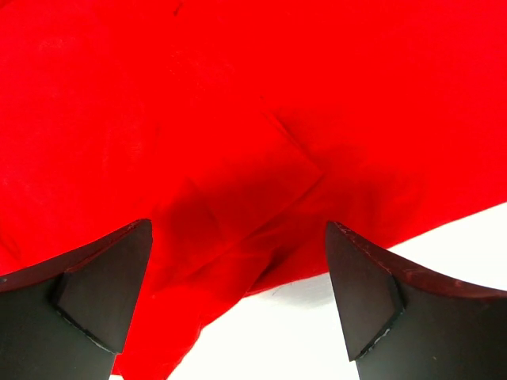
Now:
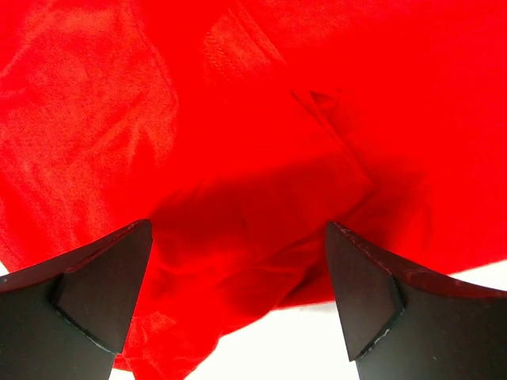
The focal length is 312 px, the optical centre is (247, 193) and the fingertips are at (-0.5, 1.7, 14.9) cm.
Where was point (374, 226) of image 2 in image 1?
[324, 206]
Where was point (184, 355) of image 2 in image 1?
[168, 348]
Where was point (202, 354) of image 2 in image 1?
[185, 345]
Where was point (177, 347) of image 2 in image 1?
[161, 341]
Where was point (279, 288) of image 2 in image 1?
[249, 274]
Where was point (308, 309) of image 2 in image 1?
[278, 295]
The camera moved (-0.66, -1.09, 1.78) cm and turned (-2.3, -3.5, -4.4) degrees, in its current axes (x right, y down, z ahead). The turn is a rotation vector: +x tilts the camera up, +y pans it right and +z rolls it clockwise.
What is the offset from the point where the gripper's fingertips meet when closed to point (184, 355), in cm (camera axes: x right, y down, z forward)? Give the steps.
Same point in image 1: (168, 348)
Lens distortion: small
Without the rotation = (168, 348) rotated by (2.3, 3.5, 4.4) degrees = (178, 325)
Parallax in y = 325 - 355 = -30 px
Pixels from centre = 325 - 193 = 132 px
Depth = (focal length × move down - pixels from centre × move ahead) / parallax = (312 × (-1.09) - 132 × 1.78) / (-30) = (-340.08 - 234.96) / (-30) = -575.04 / (-30) = 19.2 cm
Right of the camera = (x - centre x) × depth / focal length = (184 - 247) × 19.2 / 312 = -3.9 cm
Down from the camera = (y - centre y) × depth / focal length = (355 - 193) × 19.2 / 312 = 10.0 cm
Offset = (right, down, depth) - fingertips = (-3.9, 10.0, 19.2) - (-0.5, 1.7, 14.9) = (-3.4, 8.3, 4.3) cm
Between the fingers? no
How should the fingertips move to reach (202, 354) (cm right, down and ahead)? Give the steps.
Same point in image 1: (185, 345)
Lens distortion: small
Without the rotation = (185, 345) rotated by (2.3, 3.5, 4.4) degrees = (195, 324)
Parallax in y = 324 - 354 = -30 px
Pixels from centre = 324 - 193 = 131 px
Depth = (focal length × move down - pixels from centre × move ahead) / parallax = (312 × (-1.09) - 131 × 1.78) / (-30) = (-340.08 - 233.18) / (-30) = -573.26 / (-30) = 19.1 cm
Right of the camera ≈ -2.8 cm
Down from the camera ≈ 10.0 cm
Offset = (right, down, depth) - fingertips = (-2.8, 10.0, 19.1) - (-0.5, 1.7, 14.9) = (-2.3, 8.3, 4.2) cm
Between the fingers? no
